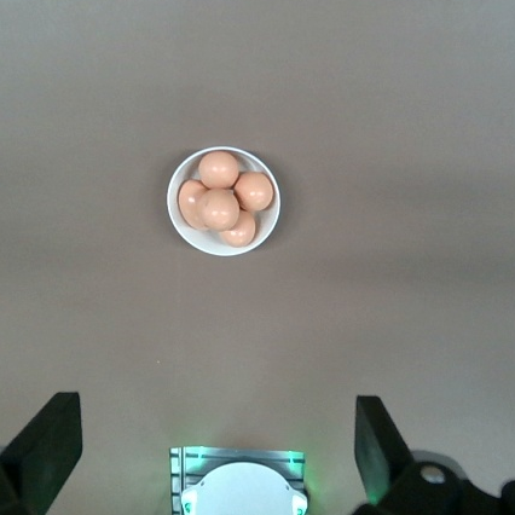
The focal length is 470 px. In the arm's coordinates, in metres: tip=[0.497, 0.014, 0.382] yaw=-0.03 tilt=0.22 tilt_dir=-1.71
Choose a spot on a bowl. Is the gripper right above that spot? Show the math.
Bowl: at (208, 242)
Where the gripper would land: (247, 183)
Error right in the image ≈ -0.044 m
Error up in the image ≈ -0.069 m
Image right, in the arm's axes = (cos(yaw), sin(yaw)) = (cos(-0.03), sin(-0.03)) = (1.000, -0.030)
Image up, in the arm's axes = (-sin(yaw), cos(yaw)) = (0.030, 1.000)
Move = error right * image right + error up * image up = -0.044 * (1.000, -0.030) + (-0.069) * (0.030, 1.000) = (-0.046, -0.068) m
New position = tip + move = (0.497, 0.014) + (-0.046, -0.068) = (0.451, -0.054) m
Distance to move = sqrt((-0.046)^2 + (-0.068)^2) = 0.082 m
Lined up (within 0.02 m)? 0.082 >= 0.02, so no
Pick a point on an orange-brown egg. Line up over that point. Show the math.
Orange-brown egg: at (254, 190)
Where the gripper would land: (247, 183)
Error right in the image ≈ 0.007 m
Error up in the image ≈ -0.006 m
Image right, in the arm's axes = (cos(yaw), sin(yaw)) = (cos(-0.03), sin(-0.03)) = (1.000, -0.030)
Image up, in the arm's axes = (-sin(yaw), cos(yaw)) = (0.030, 1.000)
Move = error right * image right + error up * image up = 0.007 * (1.000, -0.030) + (-0.006) * (0.030, 1.000) = (0.007, -0.006) m
New position = tip + move = (0.497, 0.014) + (0.007, -0.006) = (0.504, 0.008) m
Distance to move = sqrt(0.007^2 + (-0.006)^2) = 0.009 m
Lined up before moving (within 0.02 m)? 0.009 < 0.02, so yes
